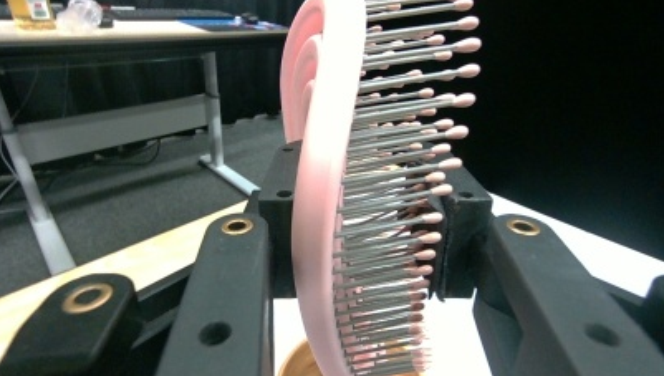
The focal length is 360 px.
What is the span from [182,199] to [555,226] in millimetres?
1525

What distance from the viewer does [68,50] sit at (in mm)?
785

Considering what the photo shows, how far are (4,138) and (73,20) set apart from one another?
550 millimetres

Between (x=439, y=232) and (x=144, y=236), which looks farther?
(x=144, y=236)

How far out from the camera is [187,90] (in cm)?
188.2

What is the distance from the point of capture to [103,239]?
1361mm

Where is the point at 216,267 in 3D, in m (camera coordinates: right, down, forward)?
(-0.021, 0.014, 0.065)

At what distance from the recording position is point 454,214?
3.33 inches

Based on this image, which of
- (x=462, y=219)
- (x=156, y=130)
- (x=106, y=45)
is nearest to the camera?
(x=462, y=219)

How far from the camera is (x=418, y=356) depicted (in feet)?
0.332

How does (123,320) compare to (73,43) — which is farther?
(73,43)

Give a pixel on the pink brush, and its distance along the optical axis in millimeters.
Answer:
[333, 176], 73 millimeters

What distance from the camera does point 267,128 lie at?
244.9 centimetres

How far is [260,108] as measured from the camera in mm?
2451

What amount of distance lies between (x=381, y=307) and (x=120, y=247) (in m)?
1.480

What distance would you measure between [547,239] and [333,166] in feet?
0.155

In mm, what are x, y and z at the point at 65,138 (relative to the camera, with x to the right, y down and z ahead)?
(-1011, -189, 1363)

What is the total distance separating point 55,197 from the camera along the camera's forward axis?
156.2 centimetres
